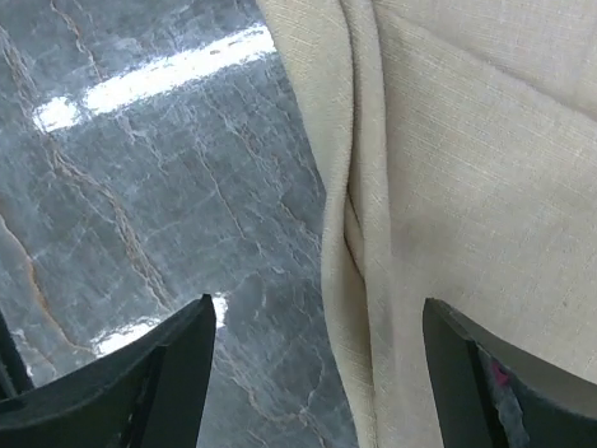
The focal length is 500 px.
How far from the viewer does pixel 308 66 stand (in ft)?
0.56

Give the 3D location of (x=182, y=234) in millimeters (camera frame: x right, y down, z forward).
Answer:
(-44, 4, 193)

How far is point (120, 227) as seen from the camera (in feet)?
0.64

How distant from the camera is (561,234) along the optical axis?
0.601ft

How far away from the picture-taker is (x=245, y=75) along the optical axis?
7.26 inches

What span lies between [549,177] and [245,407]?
0.15 metres

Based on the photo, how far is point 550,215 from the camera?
0.18 m

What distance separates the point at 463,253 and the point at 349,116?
0.223 feet

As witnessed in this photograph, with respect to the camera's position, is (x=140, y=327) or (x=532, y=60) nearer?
(x=532, y=60)

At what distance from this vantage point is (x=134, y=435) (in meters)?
0.09

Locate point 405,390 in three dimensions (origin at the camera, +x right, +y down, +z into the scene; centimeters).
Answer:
(4.1, 6.4, 18.8)

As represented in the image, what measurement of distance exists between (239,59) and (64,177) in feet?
0.26

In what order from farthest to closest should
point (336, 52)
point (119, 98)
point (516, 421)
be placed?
point (119, 98) > point (336, 52) > point (516, 421)

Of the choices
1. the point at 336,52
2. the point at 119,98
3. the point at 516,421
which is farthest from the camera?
the point at 119,98

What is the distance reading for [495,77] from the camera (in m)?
0.17

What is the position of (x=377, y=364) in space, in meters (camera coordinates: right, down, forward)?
(0.029, 0.052, 0.181)

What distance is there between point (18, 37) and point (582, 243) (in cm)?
22.3

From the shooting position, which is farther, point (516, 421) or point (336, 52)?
point (336, 52)

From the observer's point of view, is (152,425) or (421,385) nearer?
(152,425)

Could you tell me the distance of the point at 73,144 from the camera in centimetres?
19.1

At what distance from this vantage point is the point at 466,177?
17.7 cm

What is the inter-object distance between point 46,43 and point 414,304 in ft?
0.54

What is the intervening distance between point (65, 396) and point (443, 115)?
14.5cm
